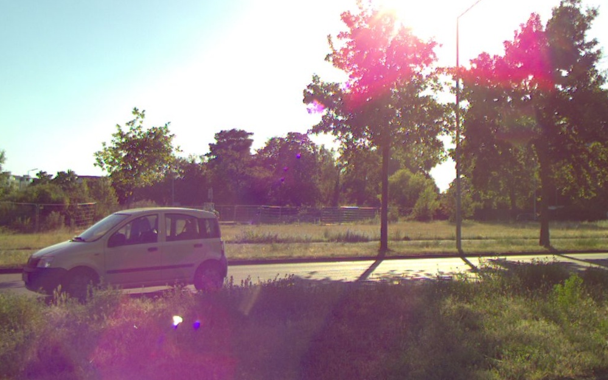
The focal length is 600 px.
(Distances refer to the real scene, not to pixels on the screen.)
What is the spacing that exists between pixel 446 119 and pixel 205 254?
595 inches

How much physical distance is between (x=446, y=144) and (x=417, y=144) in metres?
2.51

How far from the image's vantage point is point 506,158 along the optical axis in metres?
29.7

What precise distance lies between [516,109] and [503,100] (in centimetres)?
169

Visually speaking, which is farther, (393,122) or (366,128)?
(366,128)

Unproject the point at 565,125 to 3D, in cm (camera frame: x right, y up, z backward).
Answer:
(1109, 264, -2635)

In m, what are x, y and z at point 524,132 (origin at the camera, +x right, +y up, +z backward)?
(9.84, 2.48, -27.68)

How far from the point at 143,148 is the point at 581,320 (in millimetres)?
13960

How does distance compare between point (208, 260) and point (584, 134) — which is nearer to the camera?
point (208, 260)

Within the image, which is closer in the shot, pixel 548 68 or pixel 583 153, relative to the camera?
pixel 548 68

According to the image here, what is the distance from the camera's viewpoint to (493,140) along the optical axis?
27.3 meters

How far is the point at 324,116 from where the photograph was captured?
23010 mm

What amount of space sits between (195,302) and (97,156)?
12.6m

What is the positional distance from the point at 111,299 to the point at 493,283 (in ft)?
16.9

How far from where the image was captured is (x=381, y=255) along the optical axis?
21.4 m

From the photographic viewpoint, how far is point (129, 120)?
713 inches

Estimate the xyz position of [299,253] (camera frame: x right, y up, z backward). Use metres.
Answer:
(-0.16, -2.03, -20.06)

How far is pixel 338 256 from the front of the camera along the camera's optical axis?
20573 mm

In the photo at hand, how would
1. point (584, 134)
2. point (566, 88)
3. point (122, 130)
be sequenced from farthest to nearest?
point (584, 134)
point (566, 88)
point (122, 130)

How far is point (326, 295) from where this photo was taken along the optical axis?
7.69 metres

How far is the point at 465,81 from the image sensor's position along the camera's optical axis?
27.3 m

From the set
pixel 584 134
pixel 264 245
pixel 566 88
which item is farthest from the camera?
pixel 584 134

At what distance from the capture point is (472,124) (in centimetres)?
2710
